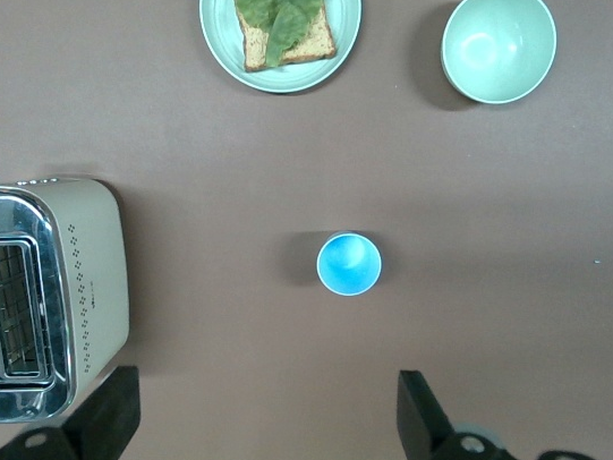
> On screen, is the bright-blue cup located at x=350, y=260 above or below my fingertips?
Above.
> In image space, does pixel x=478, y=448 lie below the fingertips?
Yes.
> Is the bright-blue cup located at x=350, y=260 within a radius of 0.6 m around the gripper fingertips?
Yes.
